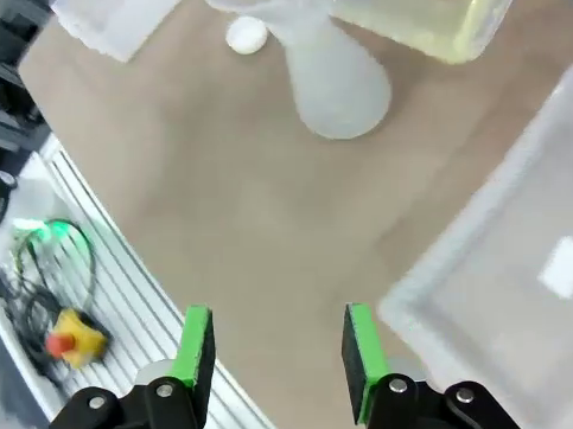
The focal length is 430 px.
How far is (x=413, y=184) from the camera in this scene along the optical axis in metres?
0.415

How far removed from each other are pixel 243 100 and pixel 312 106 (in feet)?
0.432

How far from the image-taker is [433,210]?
403 mm

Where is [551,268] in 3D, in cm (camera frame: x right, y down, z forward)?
(24.8, 4.9, 34.8)

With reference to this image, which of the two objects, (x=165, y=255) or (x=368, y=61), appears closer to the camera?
(x=368, y=61)

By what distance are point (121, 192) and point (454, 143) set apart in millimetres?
421

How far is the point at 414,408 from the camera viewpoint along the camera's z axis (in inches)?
3.82

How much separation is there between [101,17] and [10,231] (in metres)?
0.440

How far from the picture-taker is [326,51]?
0.335m

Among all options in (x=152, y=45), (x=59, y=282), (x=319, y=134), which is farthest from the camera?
(x=59, y=282)

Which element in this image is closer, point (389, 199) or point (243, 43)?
point (389, 199)

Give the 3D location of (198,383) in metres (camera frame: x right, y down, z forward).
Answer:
(-0.025, 0.048, 0.115)

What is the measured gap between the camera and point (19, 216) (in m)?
0.711

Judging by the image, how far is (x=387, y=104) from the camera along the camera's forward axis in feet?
1.413

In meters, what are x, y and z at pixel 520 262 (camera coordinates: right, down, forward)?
(0.220, 0.044, 0.361)

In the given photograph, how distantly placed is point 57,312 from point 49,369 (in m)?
0.121

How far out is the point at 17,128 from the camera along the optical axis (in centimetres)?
179.4

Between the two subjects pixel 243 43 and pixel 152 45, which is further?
pixel 152 45

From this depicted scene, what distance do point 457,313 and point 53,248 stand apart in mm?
745

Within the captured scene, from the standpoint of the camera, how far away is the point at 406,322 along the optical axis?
330 mm

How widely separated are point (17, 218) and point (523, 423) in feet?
2.785

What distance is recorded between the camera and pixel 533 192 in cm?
36.9

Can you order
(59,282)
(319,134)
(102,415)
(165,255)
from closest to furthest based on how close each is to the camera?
1. (102,415)
2. (319,134)
3. (165,255)
4. (59,282)
